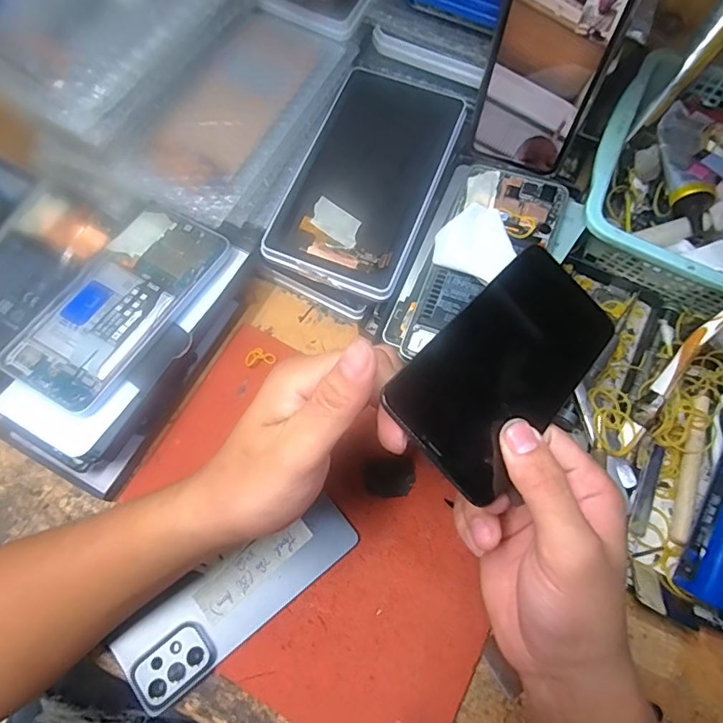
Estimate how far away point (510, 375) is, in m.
0.263
